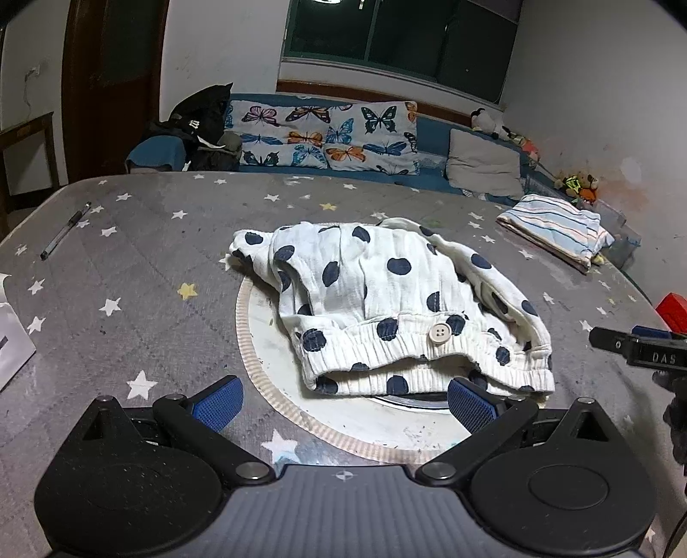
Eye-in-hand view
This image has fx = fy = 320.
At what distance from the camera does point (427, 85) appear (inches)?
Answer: It's roughly 82.4in from the lens.
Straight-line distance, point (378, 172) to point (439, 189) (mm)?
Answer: That's roughly 353mm.
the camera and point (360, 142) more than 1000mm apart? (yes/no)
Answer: yes
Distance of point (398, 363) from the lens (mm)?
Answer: Close to 212mm.
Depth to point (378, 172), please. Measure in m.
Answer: It's 1.687m away.
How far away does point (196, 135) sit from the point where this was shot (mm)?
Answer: Somewhere near 1218mm.
